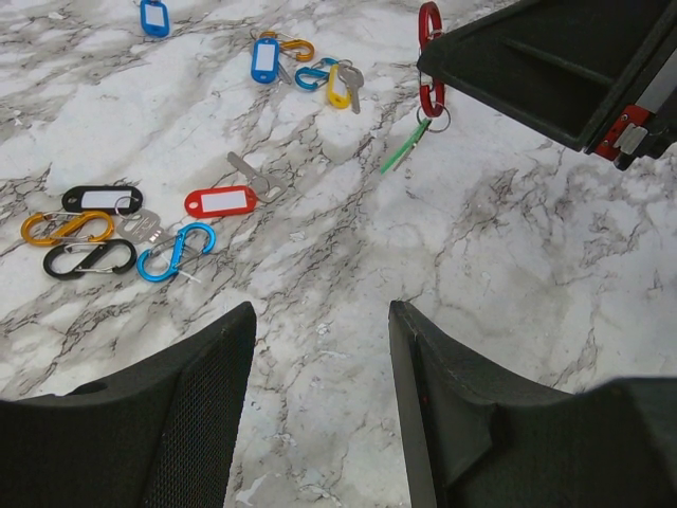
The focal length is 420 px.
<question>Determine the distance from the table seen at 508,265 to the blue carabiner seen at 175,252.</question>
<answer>Approx. 239 mm</answer>
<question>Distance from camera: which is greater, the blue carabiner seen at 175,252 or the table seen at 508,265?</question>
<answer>The table</answer>
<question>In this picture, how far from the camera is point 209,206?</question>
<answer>Approx. 284 mm</answer>
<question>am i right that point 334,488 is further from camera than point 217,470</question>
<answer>Yes</answer>
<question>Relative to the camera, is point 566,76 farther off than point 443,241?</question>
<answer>No</answer>
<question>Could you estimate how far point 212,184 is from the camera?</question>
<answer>Approx. 296 mm</answer>
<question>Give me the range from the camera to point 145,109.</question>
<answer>Approx. 315 mm</answer>
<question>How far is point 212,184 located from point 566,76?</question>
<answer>Approx. 227 mm</answer>
